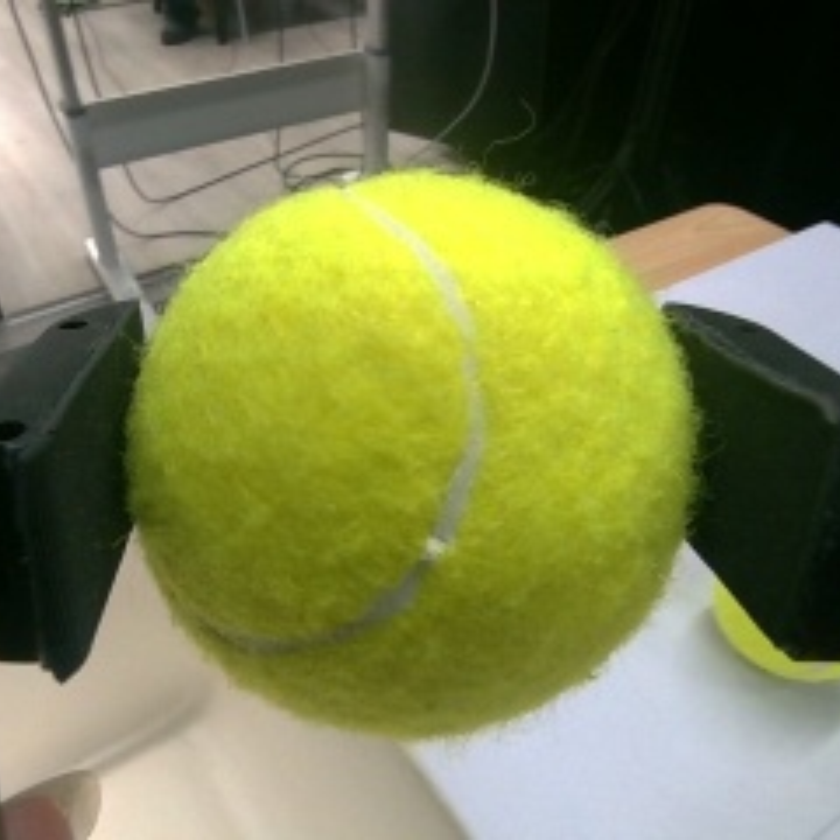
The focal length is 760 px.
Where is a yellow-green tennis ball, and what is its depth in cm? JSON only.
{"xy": [414, 418], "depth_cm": 7.8}
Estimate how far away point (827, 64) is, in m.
1.238
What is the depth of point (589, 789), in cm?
29.3
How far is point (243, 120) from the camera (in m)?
1.828
